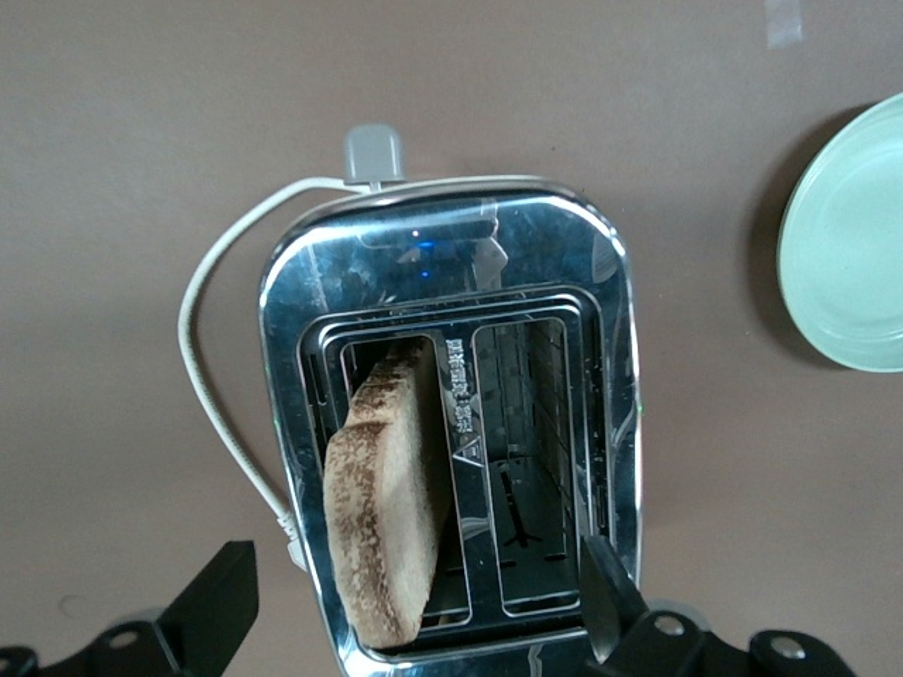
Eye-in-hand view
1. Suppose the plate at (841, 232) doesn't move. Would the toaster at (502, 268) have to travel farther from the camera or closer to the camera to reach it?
farther
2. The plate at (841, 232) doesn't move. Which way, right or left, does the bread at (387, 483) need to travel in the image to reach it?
right
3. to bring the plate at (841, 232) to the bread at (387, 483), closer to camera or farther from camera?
closer
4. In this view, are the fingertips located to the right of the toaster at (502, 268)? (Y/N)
N
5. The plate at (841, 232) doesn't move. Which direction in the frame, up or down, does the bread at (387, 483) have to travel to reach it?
up
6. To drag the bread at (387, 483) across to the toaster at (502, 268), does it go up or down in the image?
up
